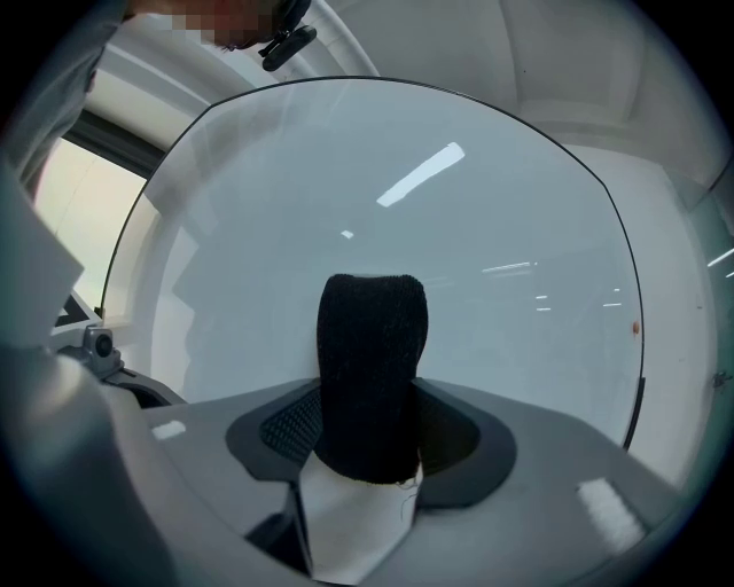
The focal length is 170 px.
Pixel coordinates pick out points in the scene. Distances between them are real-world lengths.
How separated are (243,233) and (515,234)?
0.907 ft

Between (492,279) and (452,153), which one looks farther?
(452,153)

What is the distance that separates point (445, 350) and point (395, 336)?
6.1 cm

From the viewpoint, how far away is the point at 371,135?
172 millimetres

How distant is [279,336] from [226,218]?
139 mm

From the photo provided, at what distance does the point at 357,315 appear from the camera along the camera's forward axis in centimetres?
9.3

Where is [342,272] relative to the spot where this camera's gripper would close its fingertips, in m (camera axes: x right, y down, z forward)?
(-0.014, -0.068, 0.027)

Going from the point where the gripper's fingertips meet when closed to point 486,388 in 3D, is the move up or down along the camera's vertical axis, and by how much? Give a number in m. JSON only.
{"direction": "down", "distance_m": 0.028}

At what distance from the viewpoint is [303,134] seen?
0.564 ft

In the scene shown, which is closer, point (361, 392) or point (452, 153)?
point (361, 392)

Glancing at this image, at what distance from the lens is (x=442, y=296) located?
0.432ft

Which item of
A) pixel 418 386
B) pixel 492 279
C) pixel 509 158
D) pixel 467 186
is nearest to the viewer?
pixel 418 386

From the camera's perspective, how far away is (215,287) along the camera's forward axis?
0.129 metres

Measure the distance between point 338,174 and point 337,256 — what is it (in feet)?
0.302

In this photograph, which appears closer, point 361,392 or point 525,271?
point 361,392

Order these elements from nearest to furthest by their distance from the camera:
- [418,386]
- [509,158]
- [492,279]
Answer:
[418,386], [492,279], [509,158]

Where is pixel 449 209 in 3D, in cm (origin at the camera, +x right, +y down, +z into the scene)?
(7.7, -8.0, 15.0)

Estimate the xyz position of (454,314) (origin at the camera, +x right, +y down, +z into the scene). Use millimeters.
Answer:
(68, 19, 129)

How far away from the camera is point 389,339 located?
88mm

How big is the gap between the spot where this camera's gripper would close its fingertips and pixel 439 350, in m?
0.064

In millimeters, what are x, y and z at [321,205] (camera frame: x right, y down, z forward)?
(-43, -79, 147)

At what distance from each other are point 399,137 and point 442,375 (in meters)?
0.264

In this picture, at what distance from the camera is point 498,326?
128mm

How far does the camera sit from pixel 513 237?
14.6 cm

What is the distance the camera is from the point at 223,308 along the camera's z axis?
0.411ft

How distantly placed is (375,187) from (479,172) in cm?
13.7

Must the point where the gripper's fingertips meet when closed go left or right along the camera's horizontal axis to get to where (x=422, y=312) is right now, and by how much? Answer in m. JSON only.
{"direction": "right", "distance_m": 0.037}
